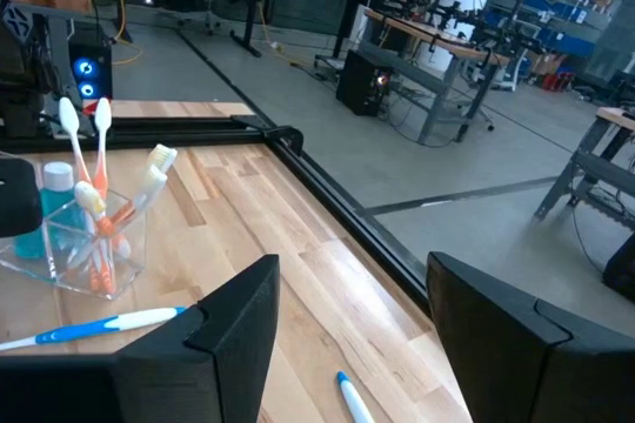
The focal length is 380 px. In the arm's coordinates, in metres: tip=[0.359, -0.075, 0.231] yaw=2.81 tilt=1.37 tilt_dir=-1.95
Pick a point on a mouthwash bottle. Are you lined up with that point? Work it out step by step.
Mouthwash bottle: pixel (54, 200)
Going straight down, the gripper lands: below the picture
Gap right in the picture ≈ -0.228 m
Gap up in the picture ≈ 0.214 m
Picture right, in the arm's axes = (cos(yaw), sin(yaw)) = (cos(2.81), sin(2.81)) = (-0.946, 0.326)
Picture up, in the arm's axes = (-sin(yaw), cos(yaw)) = (-0.326, -0.946)
Move = gap right × picture right + gap up × picture up = -0.228 × (-0.946, 0.326) + 0.214 × (-0.326, -0.946) = (0.146, -0.277) m
New position = tip + move = (0.359, -0.075) + (0.146, -0.277) = (0.505, -0.352) m
Distance to move = √(0.146² + (-0.277)²) = 0.313 m
Lined up (within 0.02 m)? 0.313 ≥ 0.02, so no
